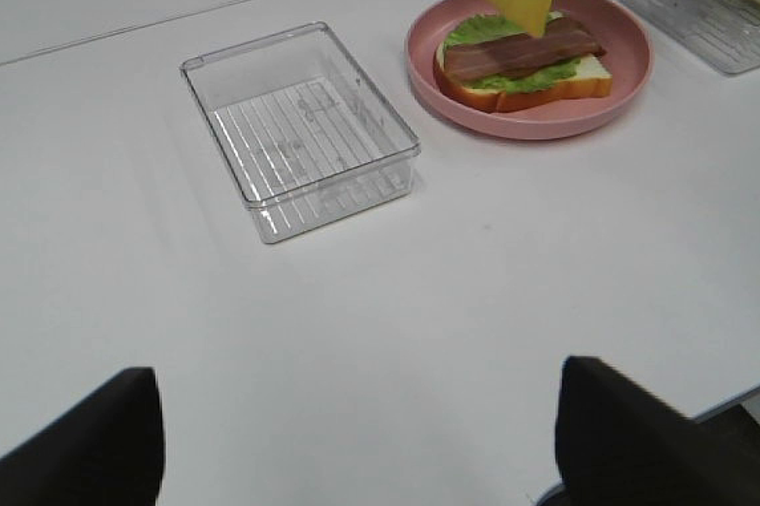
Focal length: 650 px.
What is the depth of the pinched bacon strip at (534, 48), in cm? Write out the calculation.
Actual size ≈ 13.0 cm
Opposite edges: (445, 72), (589, 34)
Size in the image = √((589 − 445)² + (72 − 34)²) = 149 px
Depth = focal length × actual size / size in the image = 650 × 13.0 / 149 = 56.7 cm
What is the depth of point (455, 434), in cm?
37.4
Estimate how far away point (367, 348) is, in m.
0.413
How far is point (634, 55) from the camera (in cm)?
57.0
